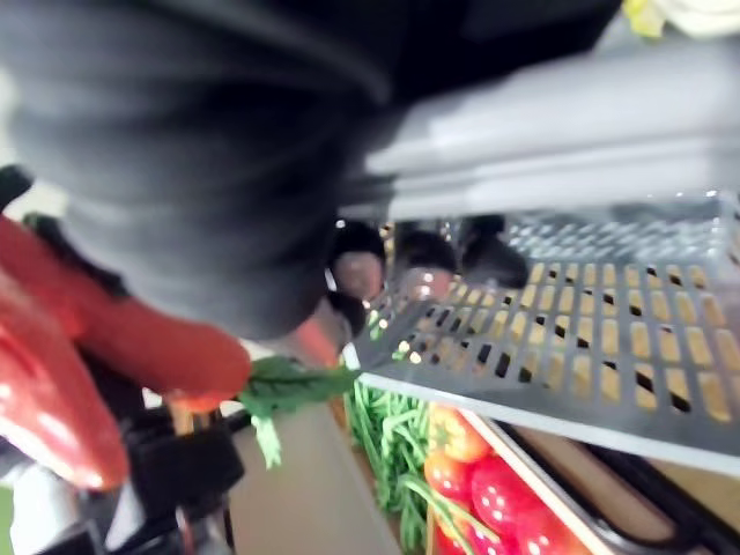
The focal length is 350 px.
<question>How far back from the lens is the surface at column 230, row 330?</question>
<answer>0.075 m</answer>
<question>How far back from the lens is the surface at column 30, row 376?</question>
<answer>0.102 m</answer>
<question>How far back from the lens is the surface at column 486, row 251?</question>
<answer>0.111 m</answer>
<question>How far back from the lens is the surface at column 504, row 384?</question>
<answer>0.227 m</answer>
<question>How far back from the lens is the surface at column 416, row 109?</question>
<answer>0.060 m</answer>
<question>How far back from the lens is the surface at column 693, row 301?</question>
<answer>0.246 m</answer>
